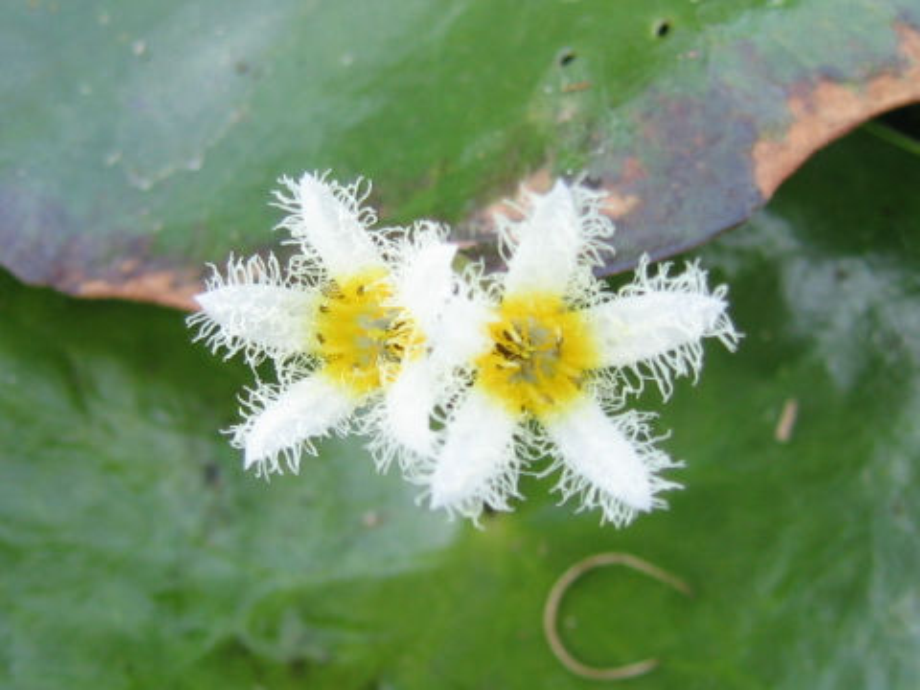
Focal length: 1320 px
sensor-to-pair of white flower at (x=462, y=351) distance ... 6.1 centimetres
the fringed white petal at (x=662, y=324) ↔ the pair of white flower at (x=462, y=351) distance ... 1.0 centimetres
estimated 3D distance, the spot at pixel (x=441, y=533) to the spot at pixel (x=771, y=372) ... 2.2 centimetres
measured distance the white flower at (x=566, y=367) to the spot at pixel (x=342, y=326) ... 1.2 centimetres
